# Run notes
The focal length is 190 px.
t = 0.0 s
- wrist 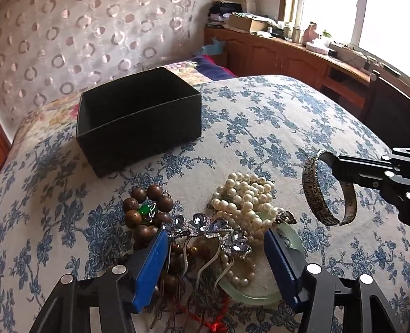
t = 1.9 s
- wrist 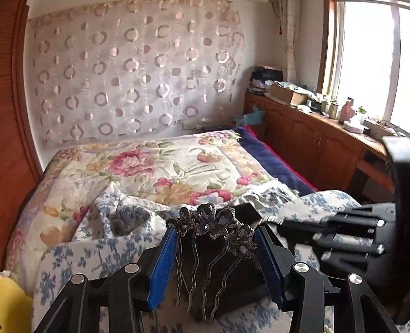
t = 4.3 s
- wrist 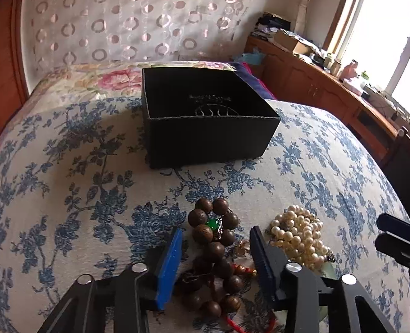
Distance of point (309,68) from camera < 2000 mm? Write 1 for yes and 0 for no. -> 1
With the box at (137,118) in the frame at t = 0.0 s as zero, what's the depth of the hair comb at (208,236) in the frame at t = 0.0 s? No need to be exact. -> Looks like -48 mm.
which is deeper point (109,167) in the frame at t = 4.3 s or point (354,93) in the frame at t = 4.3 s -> I think point (354,93) in the frame at t = 4.3 s.
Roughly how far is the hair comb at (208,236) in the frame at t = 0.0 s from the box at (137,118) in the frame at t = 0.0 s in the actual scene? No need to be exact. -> About 120 mm apart.
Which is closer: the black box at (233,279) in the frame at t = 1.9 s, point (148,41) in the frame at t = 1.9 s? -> The black box at (233,279) in the frame at t = 1.9 s is nearer the lens.
